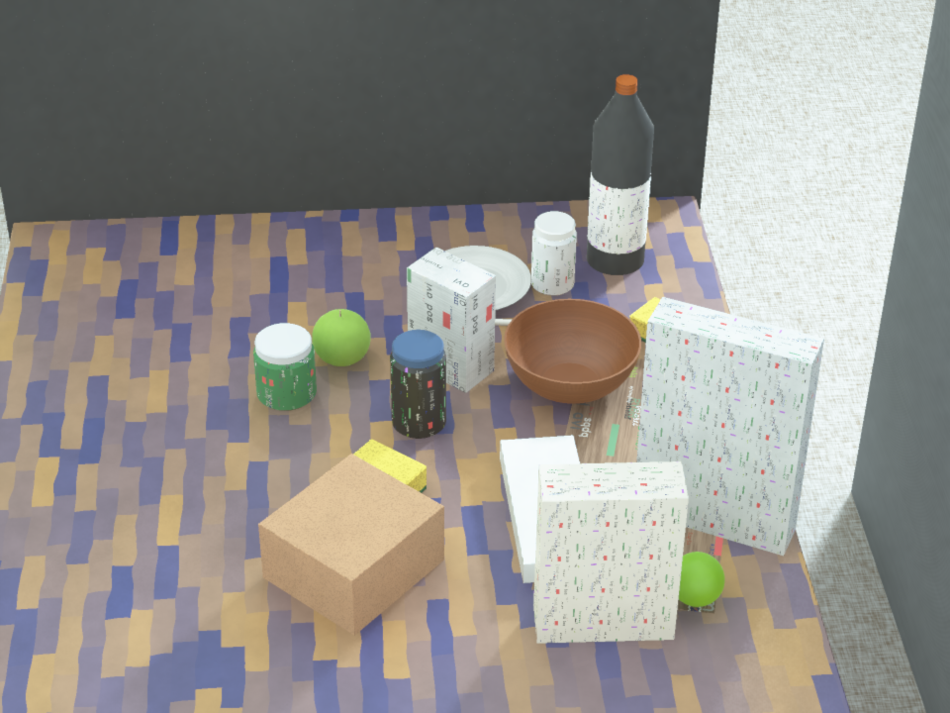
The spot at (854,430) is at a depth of 3.7 metres.
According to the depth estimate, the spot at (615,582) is 2.3 metres from the camera.
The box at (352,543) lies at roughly 2.3 metres from the camera.
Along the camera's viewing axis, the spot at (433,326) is 2.7 metres out.
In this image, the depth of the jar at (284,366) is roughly 2.6 metres.
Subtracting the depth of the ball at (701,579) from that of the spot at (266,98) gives 0.6 metres.
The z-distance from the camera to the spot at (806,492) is 3.5 metres.
